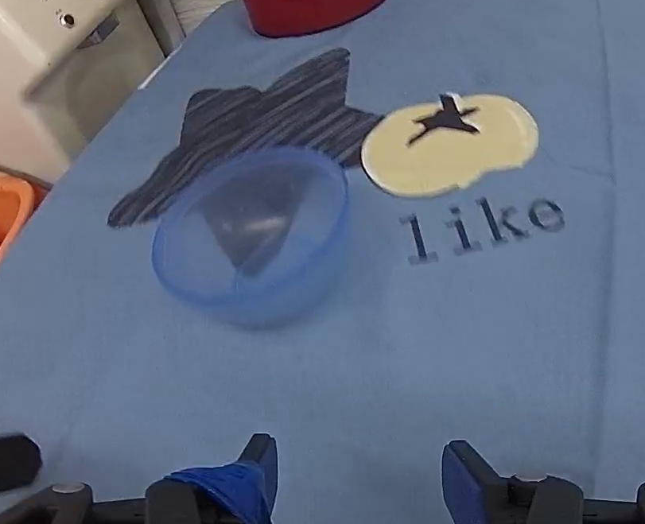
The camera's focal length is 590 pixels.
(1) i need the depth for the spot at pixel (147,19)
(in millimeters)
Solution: I'd estimate 697 mm.
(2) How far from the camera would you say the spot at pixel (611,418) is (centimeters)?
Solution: Approximately 21.1 cm.
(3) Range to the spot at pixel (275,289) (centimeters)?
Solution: Close to 26.3 cm.
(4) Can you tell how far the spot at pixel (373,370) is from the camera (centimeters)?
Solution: Close to 26.0 cm.
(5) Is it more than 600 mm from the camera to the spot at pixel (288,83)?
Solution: no
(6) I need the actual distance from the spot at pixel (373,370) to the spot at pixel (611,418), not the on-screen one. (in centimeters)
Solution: Around 10.6 cm.
